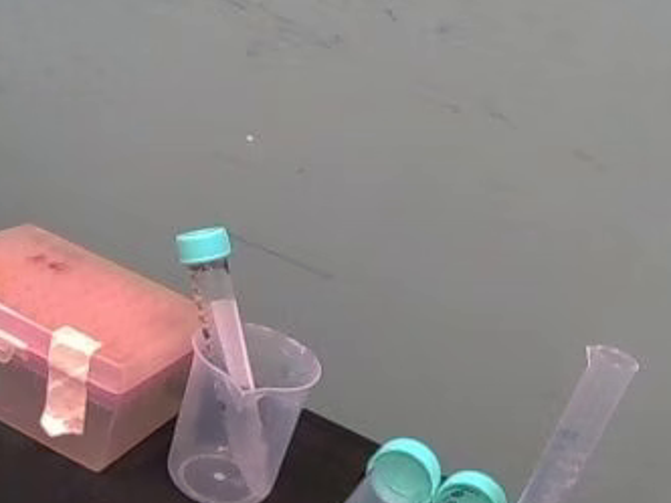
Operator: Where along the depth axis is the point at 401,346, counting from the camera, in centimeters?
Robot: 68.3 centimeters
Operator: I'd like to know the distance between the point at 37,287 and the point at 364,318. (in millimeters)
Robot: 371 millimeters
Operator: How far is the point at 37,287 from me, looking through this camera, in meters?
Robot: 0.360 meters
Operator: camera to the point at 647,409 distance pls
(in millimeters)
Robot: 613 millimeters
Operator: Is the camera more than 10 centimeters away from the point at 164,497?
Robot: Yes
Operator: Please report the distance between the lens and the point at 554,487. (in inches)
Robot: 11.0 inches
